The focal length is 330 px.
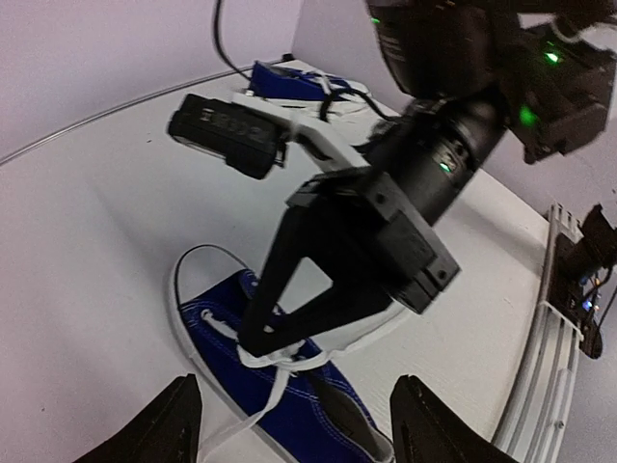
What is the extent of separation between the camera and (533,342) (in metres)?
0.34

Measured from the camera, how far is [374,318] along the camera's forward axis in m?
0.33

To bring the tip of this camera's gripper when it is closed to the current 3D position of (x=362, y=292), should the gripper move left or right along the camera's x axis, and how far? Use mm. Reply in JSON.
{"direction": "right", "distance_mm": 30}

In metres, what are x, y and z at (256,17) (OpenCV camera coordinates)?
(-0.101, -0.481, 0.654)

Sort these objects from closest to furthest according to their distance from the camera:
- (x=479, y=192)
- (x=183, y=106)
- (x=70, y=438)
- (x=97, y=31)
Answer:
(x=183, y=106) < (x=70, y=438) < (x=97, y=31) < (x=479, y=192)

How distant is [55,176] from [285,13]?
65.6cm

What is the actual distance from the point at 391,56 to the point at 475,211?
1.442ft

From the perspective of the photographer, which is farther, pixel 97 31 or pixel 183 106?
pixel 97 31

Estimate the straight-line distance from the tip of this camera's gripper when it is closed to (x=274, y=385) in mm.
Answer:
150

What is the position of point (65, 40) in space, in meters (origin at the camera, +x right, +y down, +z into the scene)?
(-0.369, -0.290, 0.366)

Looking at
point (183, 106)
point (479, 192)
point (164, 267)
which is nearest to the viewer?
point (183, 106)

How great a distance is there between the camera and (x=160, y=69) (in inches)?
21.92

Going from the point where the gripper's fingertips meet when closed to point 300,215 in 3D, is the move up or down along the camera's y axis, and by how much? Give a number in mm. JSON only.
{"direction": "up", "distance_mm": 56}

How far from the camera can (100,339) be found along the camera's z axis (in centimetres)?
25.2

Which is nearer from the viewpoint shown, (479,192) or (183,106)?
(183,106)

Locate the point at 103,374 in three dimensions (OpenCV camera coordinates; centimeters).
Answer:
(-17.2, 13.1, 23.2)

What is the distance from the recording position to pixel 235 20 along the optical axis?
616mm

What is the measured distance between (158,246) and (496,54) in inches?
13.43

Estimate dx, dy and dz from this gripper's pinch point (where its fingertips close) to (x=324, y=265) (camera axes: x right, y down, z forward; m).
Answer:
(0.011, -0.032, 0.065)

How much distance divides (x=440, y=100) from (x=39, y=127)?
586 millimetres

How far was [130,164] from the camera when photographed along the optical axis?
1.331 feet

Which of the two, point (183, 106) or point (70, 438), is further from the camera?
point (70, 438)

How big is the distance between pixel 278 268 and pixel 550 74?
0.602ft

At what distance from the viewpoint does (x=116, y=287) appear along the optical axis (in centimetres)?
28.9

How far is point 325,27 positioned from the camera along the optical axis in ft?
2.41

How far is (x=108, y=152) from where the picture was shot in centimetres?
41.2

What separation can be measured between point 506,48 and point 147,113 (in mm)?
525
